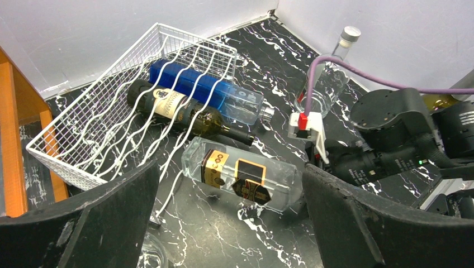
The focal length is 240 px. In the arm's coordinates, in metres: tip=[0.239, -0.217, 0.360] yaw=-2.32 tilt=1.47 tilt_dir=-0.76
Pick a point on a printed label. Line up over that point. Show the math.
Printed label: at (168, 103)
Spot straight below the gripper: (209, 253)
Offset right in the picture: about -0.103 m
Offset up in the picture: about 0.275 m
Picture right, in the arm's axes = (cos(yaw), sin(yaw)) = (cos(-2.32), sin(-2.32)) = (-0.681, -0.732)
Picture up, in the arm's axes = (-sin(yaw), cos(yaw)) = (0.732, -0.681)
Move = offset right * picture right + offset up * picture up = -0.103 * (-0.681, -0.732) + 0.275 * (0.732, -0.681) = (0.271, -0.112) m
New position = tip + move = (0.239, -0.217) + (0.271, -0.112) = (0.510, -0.329) m
Distance to move = sqrt(0.271^2 + (-0.112)^2) = 0.293 m
Lined up already (within 0.02 m)? 0.293 >= 0.02, so no
